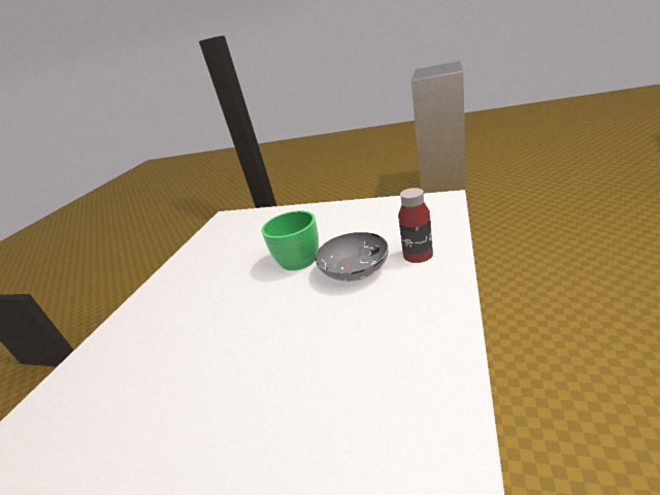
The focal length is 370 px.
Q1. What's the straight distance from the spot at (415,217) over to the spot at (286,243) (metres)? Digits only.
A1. 0.184

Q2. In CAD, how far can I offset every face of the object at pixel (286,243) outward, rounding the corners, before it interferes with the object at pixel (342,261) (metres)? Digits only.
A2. 0.010

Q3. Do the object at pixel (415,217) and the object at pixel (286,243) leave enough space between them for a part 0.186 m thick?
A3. Nope

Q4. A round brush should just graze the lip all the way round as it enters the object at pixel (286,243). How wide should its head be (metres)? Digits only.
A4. 0.076

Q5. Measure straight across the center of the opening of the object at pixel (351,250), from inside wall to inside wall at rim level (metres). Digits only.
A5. 0.102

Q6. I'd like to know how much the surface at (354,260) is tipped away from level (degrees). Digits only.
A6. 1

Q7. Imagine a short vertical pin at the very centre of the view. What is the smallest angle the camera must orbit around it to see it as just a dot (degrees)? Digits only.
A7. 60

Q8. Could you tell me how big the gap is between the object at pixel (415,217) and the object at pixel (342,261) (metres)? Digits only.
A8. 0.020

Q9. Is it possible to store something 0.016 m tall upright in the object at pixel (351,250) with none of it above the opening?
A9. Yep

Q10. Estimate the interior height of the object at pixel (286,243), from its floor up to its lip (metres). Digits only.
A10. 0.064

